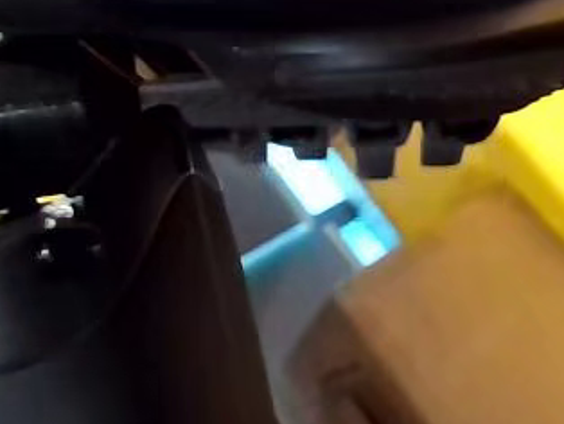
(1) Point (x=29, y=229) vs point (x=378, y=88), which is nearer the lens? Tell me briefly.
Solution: That would be point (x=29, y=229).
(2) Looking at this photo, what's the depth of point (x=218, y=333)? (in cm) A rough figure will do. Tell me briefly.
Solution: 7 cm, roughly.
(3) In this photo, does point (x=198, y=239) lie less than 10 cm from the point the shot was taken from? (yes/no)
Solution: Yes
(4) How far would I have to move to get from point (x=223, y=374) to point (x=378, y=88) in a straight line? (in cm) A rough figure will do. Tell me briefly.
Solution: Around 4 cm, point to point.
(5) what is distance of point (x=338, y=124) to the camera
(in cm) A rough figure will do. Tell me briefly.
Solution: Approximately 9 cm.
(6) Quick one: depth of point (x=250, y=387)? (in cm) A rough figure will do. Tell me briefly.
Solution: The depth is 8 cm.
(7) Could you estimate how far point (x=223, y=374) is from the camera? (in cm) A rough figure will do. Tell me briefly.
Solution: Roughly 7 cm from the viewpoint.
